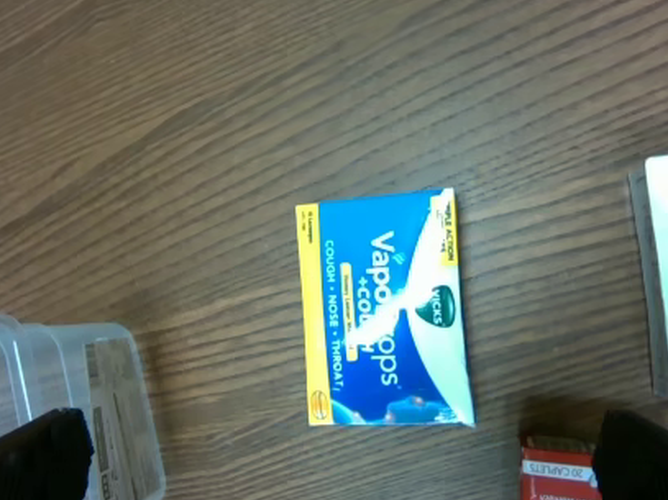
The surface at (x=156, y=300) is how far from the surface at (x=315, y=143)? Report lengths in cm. Estimated: 13.7 cm.
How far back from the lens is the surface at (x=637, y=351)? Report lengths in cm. It's 25.7 cm away.
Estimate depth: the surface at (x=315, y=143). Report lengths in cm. That's 30.5 cm.
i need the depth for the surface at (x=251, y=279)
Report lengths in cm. Around 31.1 cm.
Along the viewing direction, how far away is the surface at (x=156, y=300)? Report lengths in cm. I'd estimate 32.7 cm.
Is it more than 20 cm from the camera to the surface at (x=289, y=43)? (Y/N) Y
